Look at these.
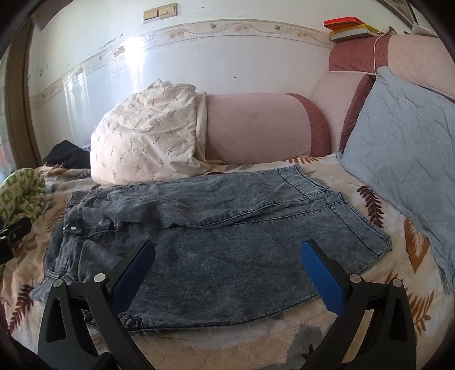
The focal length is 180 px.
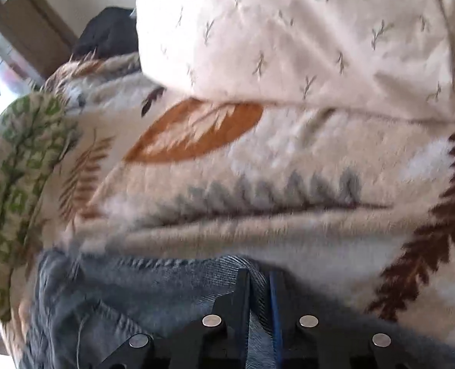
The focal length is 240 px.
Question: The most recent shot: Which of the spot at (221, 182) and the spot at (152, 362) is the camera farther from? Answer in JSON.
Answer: {"result": "spot at (221, 182)"}

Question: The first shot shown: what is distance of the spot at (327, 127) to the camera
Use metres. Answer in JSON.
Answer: {"result_m": 0.527}

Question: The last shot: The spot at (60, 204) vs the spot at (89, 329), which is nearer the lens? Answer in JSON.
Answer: {"result": "spot at (89, 329)"}

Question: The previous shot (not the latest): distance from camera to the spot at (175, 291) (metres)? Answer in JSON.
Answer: {"result_m": 0.186}

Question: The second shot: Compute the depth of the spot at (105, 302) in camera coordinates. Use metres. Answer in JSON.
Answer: {"result_m": 0.139}

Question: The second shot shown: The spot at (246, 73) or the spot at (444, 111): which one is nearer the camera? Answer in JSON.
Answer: {"result": "spot at (444, 111)"}

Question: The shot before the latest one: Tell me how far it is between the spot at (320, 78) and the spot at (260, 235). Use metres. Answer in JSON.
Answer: {"result_m": 0.831}

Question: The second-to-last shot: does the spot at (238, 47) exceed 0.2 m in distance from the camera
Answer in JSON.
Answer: {"result": true}

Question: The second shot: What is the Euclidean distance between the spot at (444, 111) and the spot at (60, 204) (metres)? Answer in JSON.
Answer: {"result_m": 0.452}

